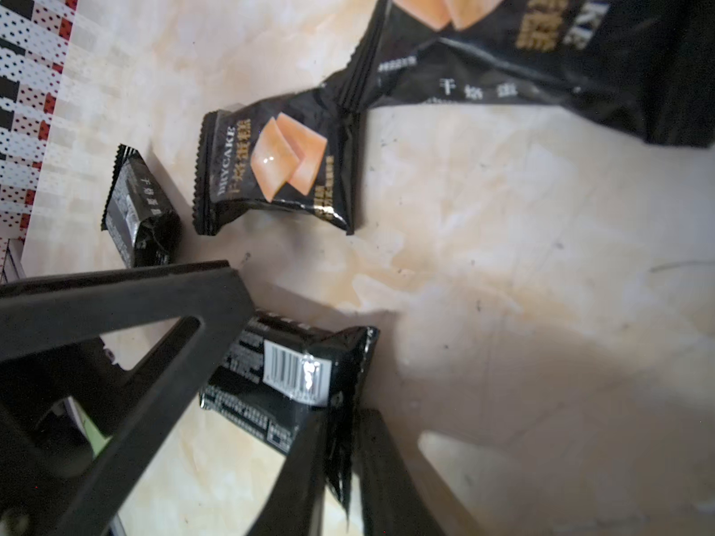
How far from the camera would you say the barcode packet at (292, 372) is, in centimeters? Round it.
10 centimeters
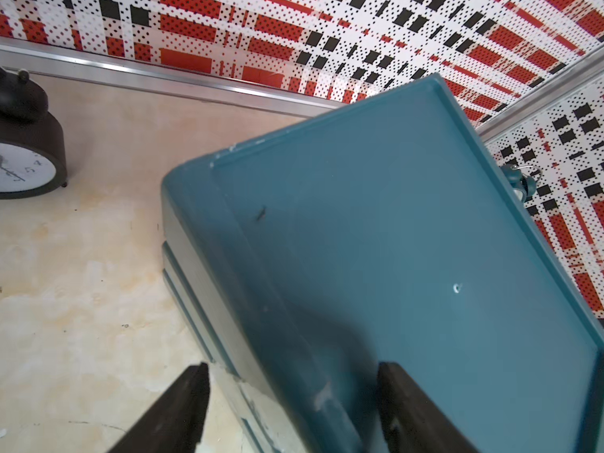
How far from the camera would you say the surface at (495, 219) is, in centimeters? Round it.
17 centimeters
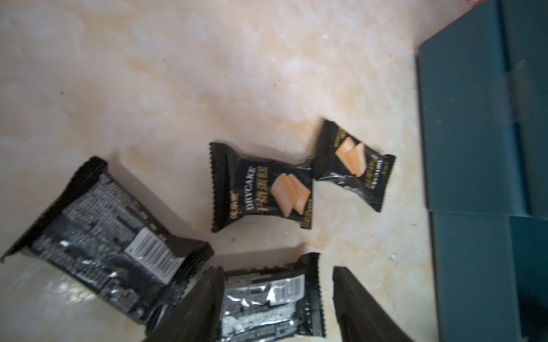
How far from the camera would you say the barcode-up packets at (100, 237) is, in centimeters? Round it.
9 centimeters
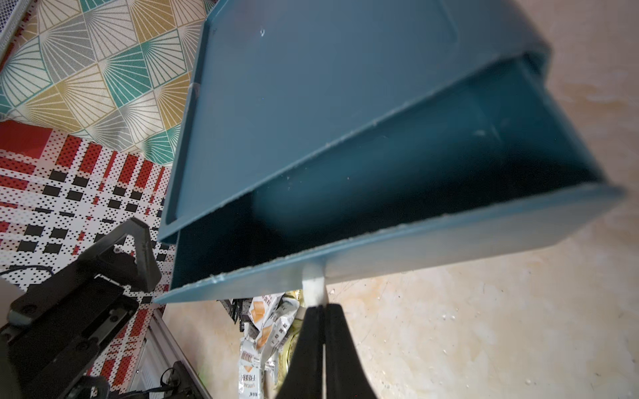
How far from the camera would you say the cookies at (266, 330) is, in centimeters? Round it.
32 centimeters
